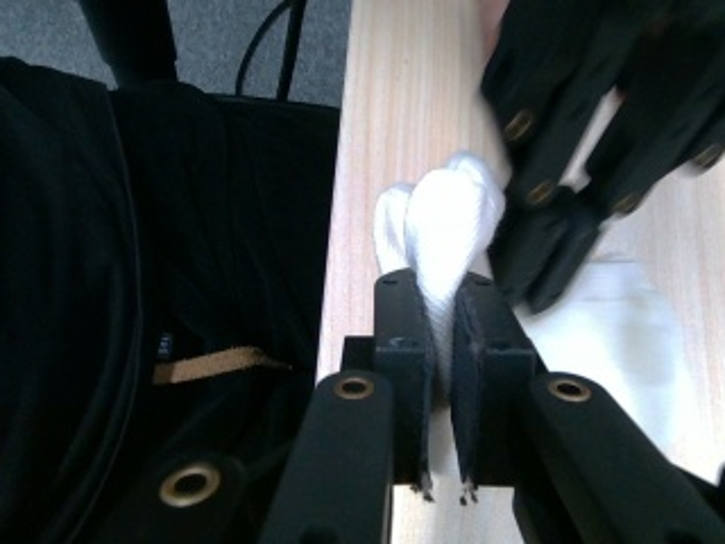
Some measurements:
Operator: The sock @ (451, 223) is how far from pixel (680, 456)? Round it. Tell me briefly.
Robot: Best guess: 6 in.
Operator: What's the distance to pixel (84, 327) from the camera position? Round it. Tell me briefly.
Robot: 9 in.
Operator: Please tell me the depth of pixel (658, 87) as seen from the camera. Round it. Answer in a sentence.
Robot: I'd estimate 5 in.
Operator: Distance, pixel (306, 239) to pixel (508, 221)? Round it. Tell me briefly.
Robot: Just about 7 in.
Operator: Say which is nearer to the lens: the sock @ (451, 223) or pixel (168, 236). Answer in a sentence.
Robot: The closer one is the sock @ (451, 223).
